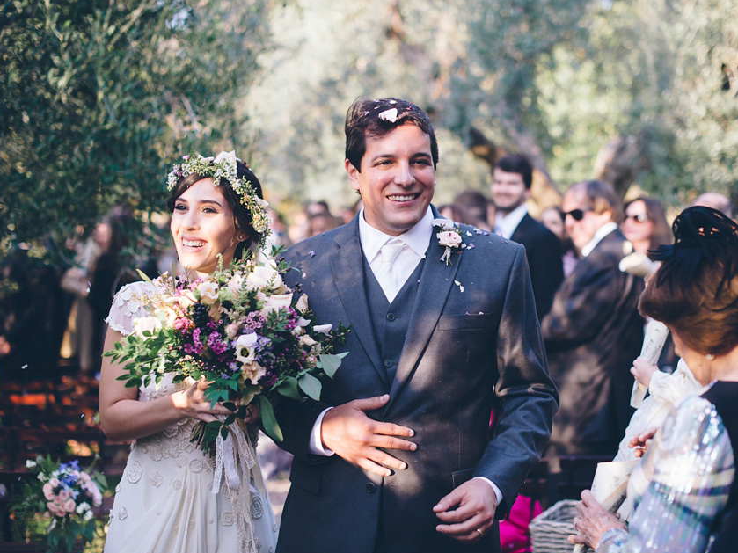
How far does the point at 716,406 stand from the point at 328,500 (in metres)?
1.43

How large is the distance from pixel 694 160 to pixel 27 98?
29.8 feet

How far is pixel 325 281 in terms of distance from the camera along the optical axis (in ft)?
9.55

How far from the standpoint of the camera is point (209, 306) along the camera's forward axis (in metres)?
2.62

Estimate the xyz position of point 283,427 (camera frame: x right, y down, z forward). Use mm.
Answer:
(-331, 588, 2768)

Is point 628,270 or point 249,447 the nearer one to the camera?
point 249,447

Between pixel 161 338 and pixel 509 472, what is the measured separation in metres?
1.34

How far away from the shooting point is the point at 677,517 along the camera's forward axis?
1.80 metres

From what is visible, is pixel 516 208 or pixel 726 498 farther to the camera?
pixel 516 208

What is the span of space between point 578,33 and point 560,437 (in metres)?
8.39

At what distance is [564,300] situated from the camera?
5.74 meters

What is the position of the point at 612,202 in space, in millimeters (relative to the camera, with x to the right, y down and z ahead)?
(2077, -629, 6004)

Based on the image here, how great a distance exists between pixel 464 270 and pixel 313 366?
0.73m

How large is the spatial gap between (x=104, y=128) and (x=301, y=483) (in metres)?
3.74

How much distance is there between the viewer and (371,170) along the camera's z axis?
9.38 ft

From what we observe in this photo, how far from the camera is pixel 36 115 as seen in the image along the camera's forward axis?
5312mm

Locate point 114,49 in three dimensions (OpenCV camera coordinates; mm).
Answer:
(-2029, -1813, 5732)

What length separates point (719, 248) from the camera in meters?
2.02

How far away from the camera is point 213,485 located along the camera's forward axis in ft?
9.60

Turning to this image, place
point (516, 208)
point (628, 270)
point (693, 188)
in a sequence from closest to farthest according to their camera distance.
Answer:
point (628, 270) → point (516, 208) → point (693, 188)

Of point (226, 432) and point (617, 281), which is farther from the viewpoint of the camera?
point (617, 281)

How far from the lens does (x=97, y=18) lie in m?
5.41

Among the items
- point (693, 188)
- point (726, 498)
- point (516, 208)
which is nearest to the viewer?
point (726, 498)
